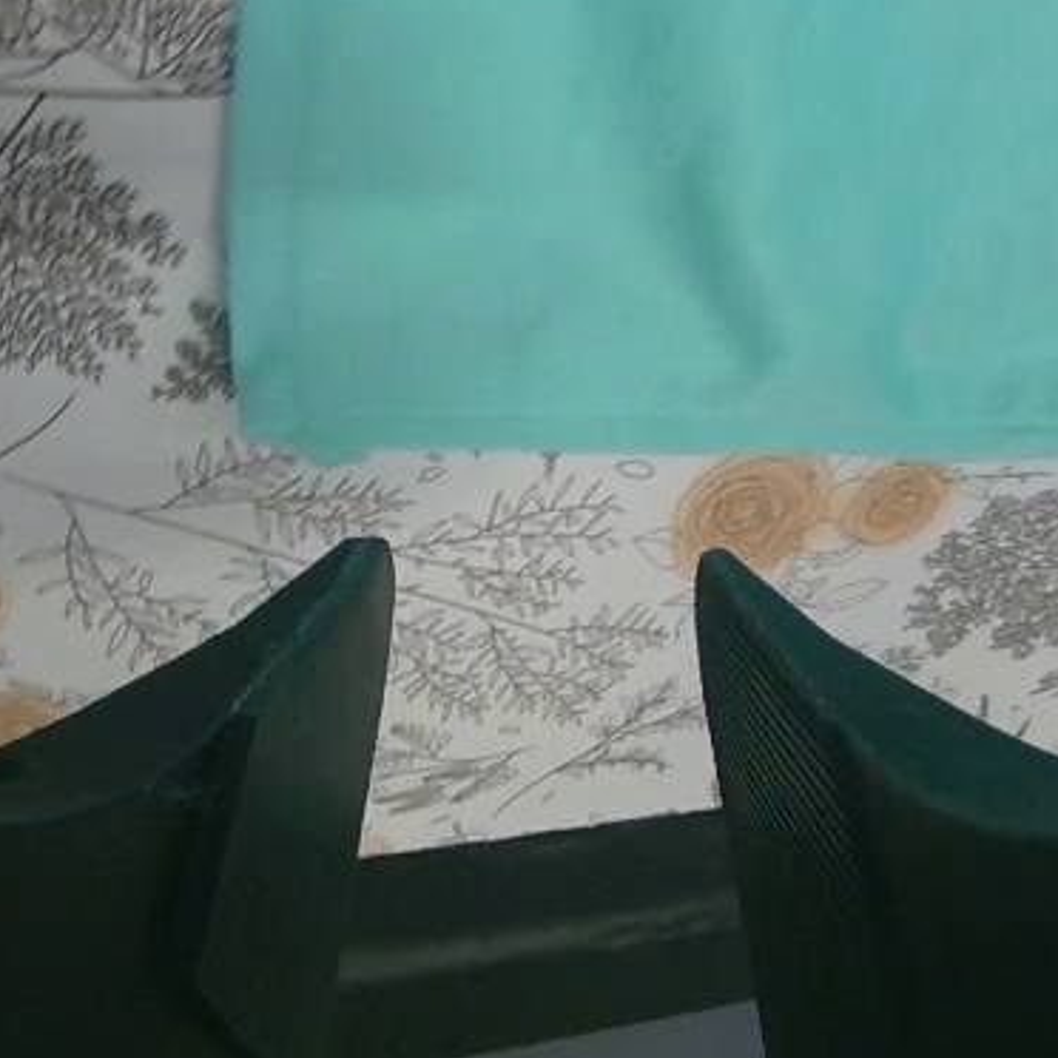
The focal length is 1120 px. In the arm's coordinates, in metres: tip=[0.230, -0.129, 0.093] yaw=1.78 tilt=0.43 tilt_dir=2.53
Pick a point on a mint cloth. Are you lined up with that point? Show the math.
Mint cloth: pixel (866, 95)
Where the gripper would land: (413, 322)
Gap right in the picture ≈ 0.088 m
Gap up in the picture ≈ 0.035 m
Picture right, in the arm's axes = (cos(yaw), sin(yaw)) = (cos(1.78), sin(1.78)) = (-0.208, 0.978)
Picture up, in the arm's axes = (-sin(yaw), cos(yaw)) = (-0.978, -0.208)
Move = gap right * picture right + gap up * picture up = 0.088 * (-0.208, 0.978) + 0.035 * (-0.978, -0.208) = (-0.053, 0.079) m
Target = tip + move = (0.230, -0.129) + (-0.053, 0.079) = (0.177, -0.050) m
Length of the move = sqrt((-0.053)^2 + 0.079^2) = 0.095 m
Lined up (within 0.02 m)? 0.095 >= 0.02, so no
